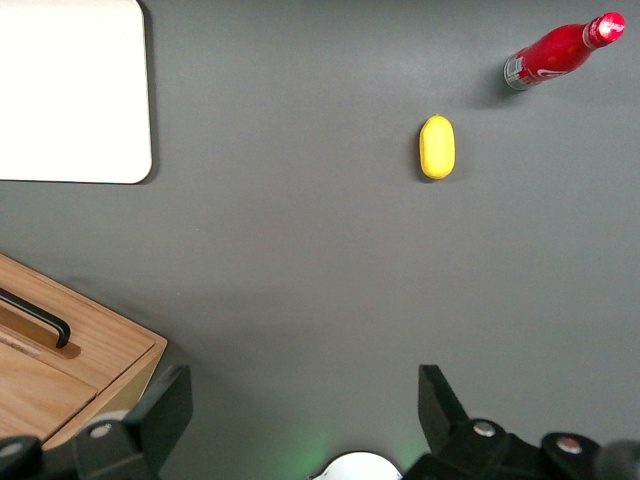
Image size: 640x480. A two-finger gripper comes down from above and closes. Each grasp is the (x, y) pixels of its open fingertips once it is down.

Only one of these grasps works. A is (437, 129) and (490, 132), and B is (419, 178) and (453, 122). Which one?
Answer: B

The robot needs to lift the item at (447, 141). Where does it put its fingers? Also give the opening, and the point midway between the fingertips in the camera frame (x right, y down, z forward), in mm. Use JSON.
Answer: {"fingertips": [[411, 149], [456, 146]], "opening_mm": 65, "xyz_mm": [156, -132, 549]}

